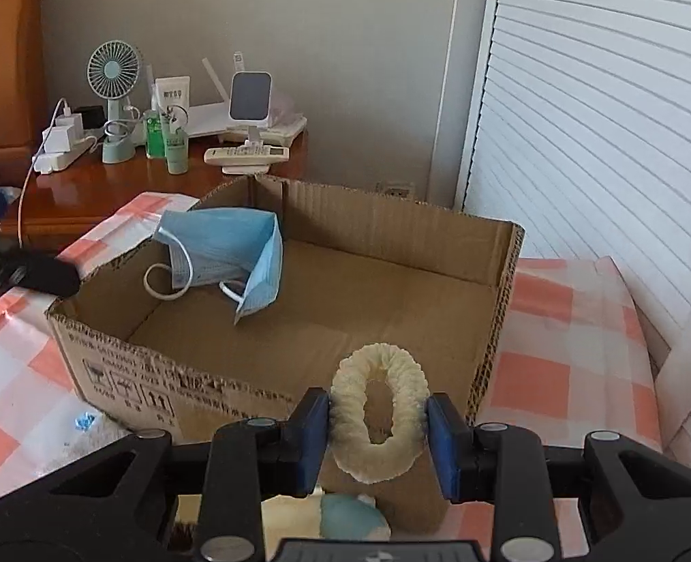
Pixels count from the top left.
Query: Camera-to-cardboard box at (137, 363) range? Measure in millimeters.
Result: Around 252 mm.
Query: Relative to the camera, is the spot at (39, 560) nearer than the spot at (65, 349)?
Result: Yes.
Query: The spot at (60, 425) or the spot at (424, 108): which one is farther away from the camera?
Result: The spot at (424, 108).
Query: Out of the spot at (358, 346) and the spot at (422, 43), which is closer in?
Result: The spot at (358, 346).
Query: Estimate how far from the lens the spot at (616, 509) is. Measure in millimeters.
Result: Around 63 mm.
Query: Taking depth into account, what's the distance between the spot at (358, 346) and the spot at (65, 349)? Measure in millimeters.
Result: Around 196 mm.
